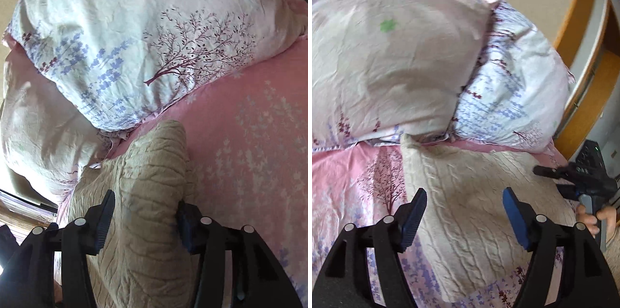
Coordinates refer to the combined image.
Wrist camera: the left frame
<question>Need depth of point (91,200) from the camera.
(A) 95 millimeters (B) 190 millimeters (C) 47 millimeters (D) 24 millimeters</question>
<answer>B</answer>
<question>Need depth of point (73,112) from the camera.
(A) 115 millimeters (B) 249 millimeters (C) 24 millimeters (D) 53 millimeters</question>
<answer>B</answer>
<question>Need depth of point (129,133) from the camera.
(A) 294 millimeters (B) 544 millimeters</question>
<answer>A</answer>
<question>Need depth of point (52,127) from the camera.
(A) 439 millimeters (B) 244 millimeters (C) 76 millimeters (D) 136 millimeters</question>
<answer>B</answer>
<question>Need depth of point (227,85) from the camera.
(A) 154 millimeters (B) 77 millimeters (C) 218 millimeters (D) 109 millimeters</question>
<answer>A</answer>
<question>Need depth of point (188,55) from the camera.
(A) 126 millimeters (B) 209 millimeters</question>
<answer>A</answer>
